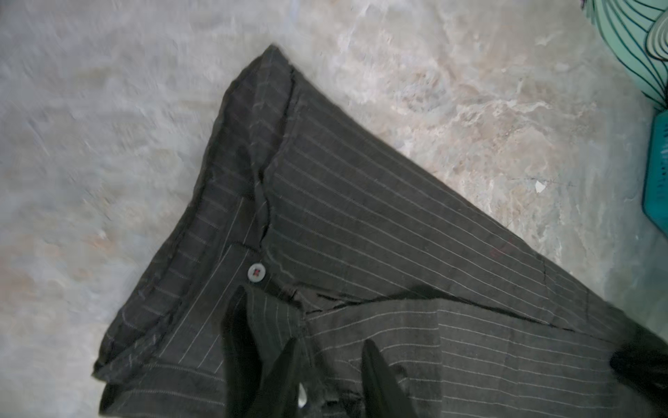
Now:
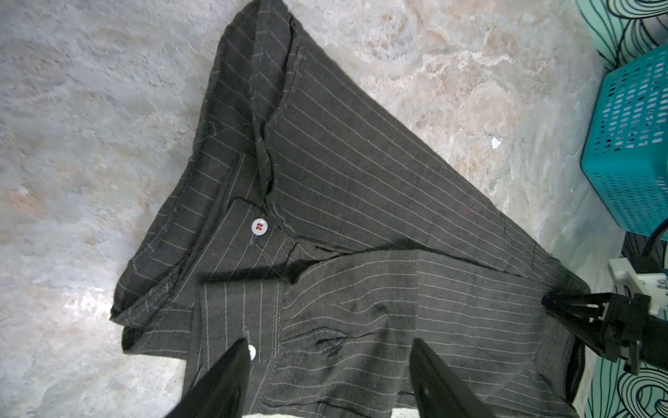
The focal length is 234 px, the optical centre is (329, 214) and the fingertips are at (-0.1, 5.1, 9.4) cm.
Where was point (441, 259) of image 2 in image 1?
[468, 309]
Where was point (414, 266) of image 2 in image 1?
[434, 318]
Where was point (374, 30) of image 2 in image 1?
[409, 87]
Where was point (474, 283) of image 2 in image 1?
[513, 339]
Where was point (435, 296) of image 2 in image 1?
[464, 355]
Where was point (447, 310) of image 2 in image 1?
[481, 373]
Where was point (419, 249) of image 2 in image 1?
[439, 297]
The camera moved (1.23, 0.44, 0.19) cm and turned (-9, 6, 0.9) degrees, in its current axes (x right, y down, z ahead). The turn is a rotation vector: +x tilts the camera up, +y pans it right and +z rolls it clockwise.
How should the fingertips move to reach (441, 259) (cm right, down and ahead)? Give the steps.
Same point in image 1: (468, 309)
Lens distortion: small
With the camera's turn undone = (468, 309) rotated by (9, -6, -0.9) degrees = (432, 263)
Disparity in x = 432 - 441 = -9 px, too small to triangulate
Estimated depth ≈ 25.7 cm
Right of the camera ≈ 12.4 cm
Down from the camera ≈ 4.6 cm
Offset = (right, down, depth) - fingertips = (12.4, 4.6, 25.7) - (-0.1, 5.1, 9.4) = (12.5, -0.5, 16.3) cm
Between the fingers? no
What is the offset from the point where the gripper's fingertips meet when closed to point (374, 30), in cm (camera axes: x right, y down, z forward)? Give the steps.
Same point in image 1: (409, 87)
Lens distortion: small
With the camera's turn undone = (409, 87) rotated by (9, -6, -0.9) degrees = (387, 38)
Disparity in x = 387 - 374 = 13 px
Pixels from centre = 387 - 329 = 58 px
Depth = (focal length × move right - pixels from centre × move ahead) / disparity = (234 × 1.23 - 58 × 0.19) / 13 = (287.82 - 11.02) / 13 = 276.8 / 13 = 21.3 cm
Right of the camera ≈ 4.1 cm
Down from the camera ≈ -15.6 cm
Offset = (right, down, depth) - fingertips = (4.1, -15.6, 21.3) - (-0.1, 5.1, 9.4) = (4.2, -20.7, 11.9) cm
Between the fingers? no
